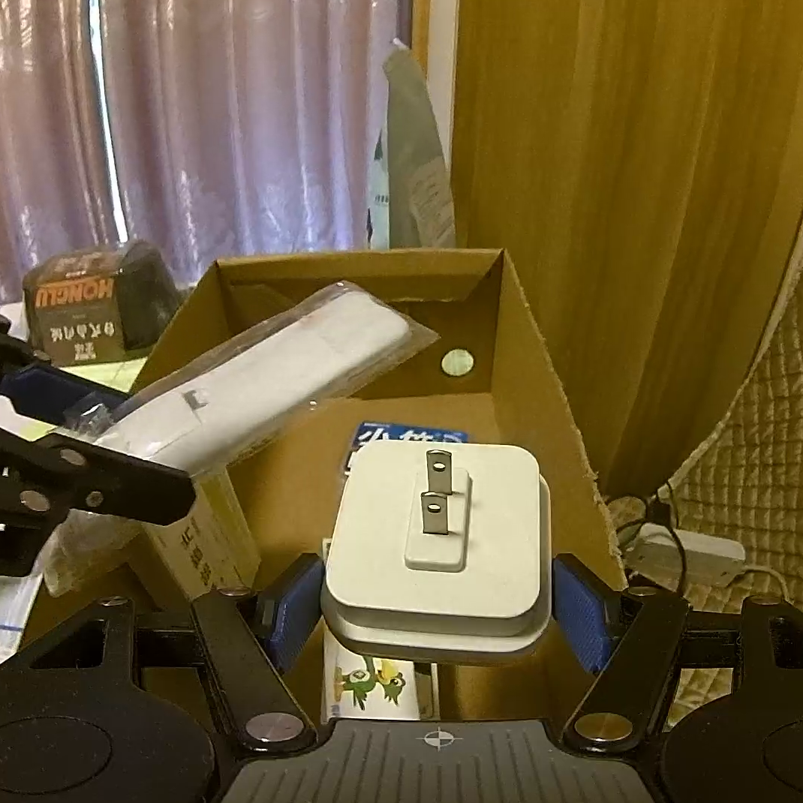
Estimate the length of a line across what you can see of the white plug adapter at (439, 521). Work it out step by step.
True span ~ 5.3 cm
Opposite edges: (434, 661), (443, 443)
Apparent span = sqrt((443 - 434)**2 + (661 - 443)**2) = 218 px
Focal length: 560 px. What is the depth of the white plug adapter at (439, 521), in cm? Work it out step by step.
Depth = focal length * true span / apparent span = 560 * 5.3 / 218 = 13.6 cm
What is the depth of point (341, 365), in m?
0.19
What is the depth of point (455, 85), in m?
0.51
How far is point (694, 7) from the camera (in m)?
0.44
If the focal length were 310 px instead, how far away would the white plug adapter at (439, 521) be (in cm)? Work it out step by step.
Depth = focal length * true span / apparent span = 310 * 5.3 / 218 = 7.5 cm
